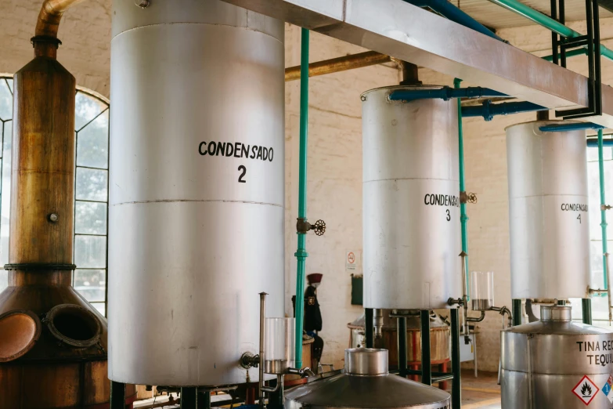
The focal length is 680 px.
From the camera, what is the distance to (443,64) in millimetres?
3787

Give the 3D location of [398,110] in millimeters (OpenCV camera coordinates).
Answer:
(780, -797, 5762)

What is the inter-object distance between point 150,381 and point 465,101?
28.9 feet

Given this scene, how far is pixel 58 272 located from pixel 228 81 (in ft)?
9.56

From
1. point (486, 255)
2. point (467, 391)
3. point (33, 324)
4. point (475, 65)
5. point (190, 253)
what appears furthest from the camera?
point (486, 255)

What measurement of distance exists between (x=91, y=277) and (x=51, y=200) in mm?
3468

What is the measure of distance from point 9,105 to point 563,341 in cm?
666

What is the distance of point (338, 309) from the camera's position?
1112cm

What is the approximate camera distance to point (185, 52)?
3279 mm

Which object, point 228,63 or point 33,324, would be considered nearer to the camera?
point 228,63

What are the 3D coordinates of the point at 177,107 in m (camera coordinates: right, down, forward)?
(-0.62, -0.46, 3.26)

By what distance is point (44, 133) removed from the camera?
5.43 metres

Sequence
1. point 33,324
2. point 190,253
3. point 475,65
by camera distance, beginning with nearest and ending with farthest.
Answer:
point 190,253 → point 475,65 → point 33,324

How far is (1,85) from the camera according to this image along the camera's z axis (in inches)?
319

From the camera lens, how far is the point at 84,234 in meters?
8.70

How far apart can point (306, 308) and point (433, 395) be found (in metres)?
7.04

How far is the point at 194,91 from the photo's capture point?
327 cm

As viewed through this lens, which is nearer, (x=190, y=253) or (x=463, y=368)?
(x=190, y=253)

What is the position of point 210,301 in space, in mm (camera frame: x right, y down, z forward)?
(-448, 453, 3197)

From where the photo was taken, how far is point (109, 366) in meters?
3.46

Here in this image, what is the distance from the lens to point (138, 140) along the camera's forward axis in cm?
332

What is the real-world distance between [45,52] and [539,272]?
17.4 feet

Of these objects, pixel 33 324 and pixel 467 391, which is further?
pixel 467 391
